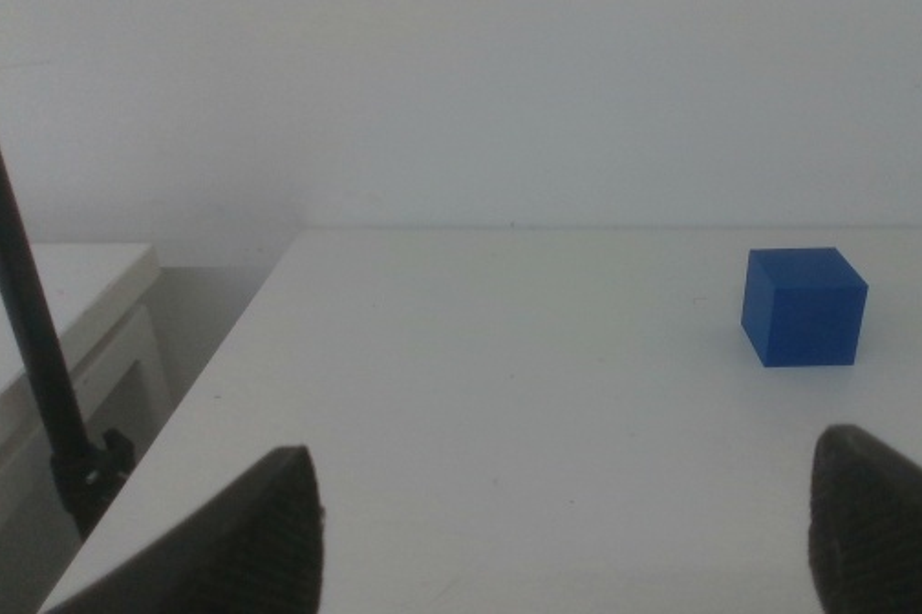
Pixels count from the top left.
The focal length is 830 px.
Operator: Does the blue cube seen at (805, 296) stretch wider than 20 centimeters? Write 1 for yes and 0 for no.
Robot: 0
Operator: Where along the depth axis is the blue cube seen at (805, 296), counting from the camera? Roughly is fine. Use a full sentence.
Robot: In camera coordinates, the blue cube seen at (805, 296) has a depth of 44 centimeters.
